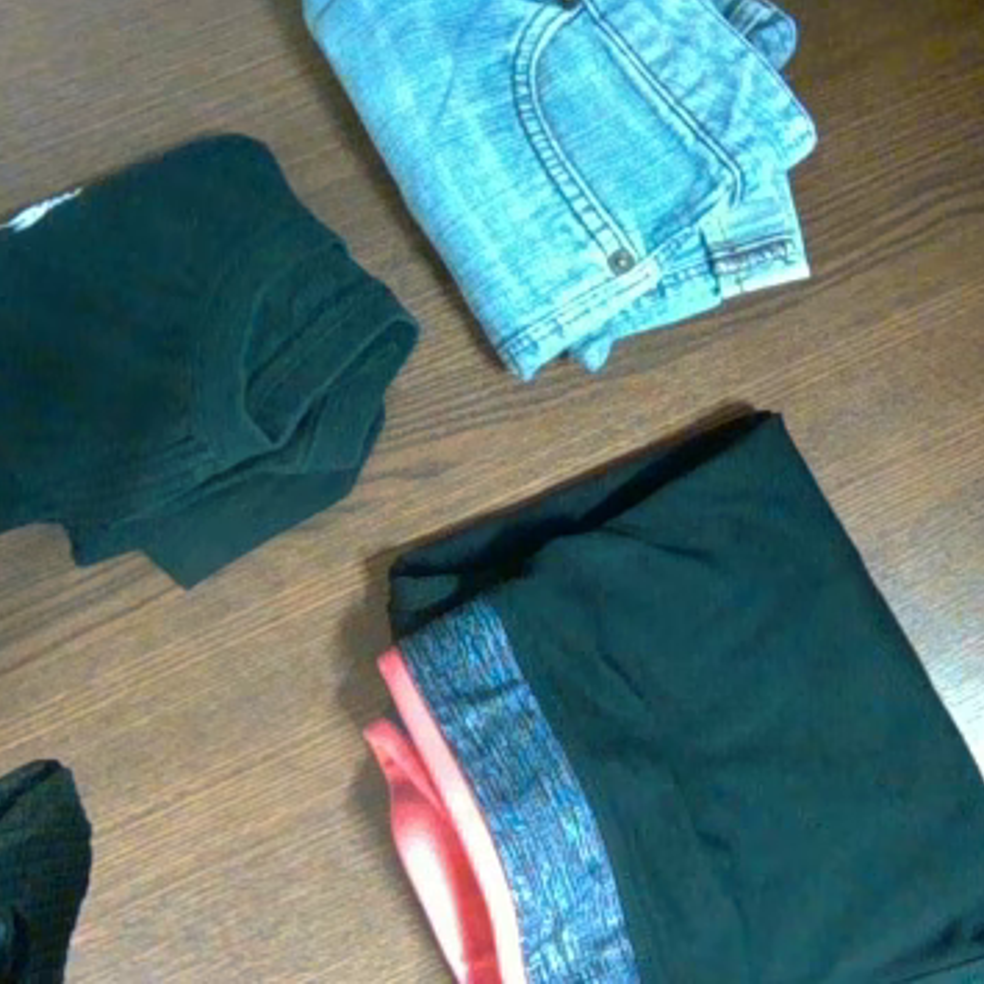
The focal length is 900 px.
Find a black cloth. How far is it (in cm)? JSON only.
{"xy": [760, 744], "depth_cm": 33.0}
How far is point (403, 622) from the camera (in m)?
0.334
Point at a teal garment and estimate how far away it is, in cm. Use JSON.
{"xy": [170, 336], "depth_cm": 33.6}
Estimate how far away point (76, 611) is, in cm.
34.9
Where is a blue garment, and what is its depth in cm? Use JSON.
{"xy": [589, 123], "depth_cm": 35.3}
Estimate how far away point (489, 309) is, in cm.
35.0
